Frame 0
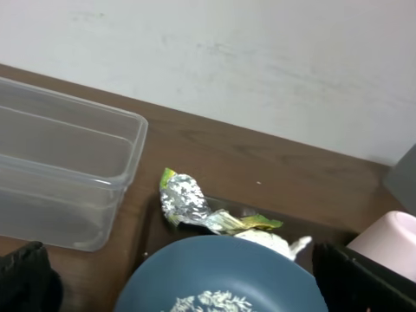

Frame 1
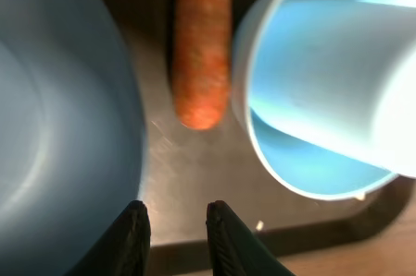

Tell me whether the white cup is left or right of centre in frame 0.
right

